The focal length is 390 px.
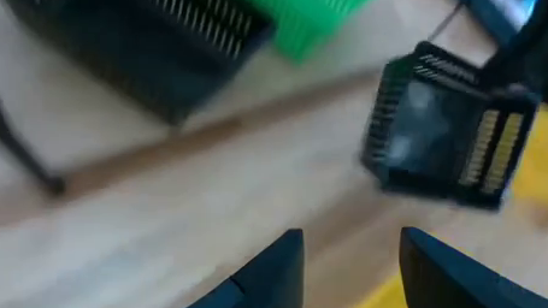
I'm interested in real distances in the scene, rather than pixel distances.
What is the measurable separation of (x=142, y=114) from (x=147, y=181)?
52mm

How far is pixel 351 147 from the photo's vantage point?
405mm

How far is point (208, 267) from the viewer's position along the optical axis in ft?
0.98

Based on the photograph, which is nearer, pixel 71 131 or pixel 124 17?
pixel 71 131

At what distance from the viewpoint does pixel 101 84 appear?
0.997 ft

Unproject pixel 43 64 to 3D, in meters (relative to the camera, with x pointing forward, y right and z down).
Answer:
(0.293, -0.159, -0.062)

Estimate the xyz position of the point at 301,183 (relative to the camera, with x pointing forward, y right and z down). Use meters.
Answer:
(0.363, 0.027, 0.028)

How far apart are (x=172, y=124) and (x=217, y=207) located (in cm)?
7.5

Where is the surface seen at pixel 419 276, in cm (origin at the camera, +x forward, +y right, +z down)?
(8.5, 3.3, 2.8)

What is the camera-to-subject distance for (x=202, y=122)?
1.176 feet

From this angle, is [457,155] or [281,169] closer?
[457,155]

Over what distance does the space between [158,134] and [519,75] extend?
28.7 cm

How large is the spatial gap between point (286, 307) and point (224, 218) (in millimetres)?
252

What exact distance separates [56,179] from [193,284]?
124 millimetres

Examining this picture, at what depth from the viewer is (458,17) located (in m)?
0.61

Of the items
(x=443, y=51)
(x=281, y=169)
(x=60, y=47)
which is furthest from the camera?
(x=281, y=169)

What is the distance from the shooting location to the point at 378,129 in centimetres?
28.4

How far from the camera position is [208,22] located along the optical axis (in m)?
0.33

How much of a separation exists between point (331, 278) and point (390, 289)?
0.06 meters

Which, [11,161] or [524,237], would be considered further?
[524,237]

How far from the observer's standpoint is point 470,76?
0.29m

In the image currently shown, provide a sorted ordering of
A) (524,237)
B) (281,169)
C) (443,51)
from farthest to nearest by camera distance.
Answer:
(524,237)
(281,169)
(443,51)

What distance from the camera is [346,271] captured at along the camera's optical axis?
0.33m
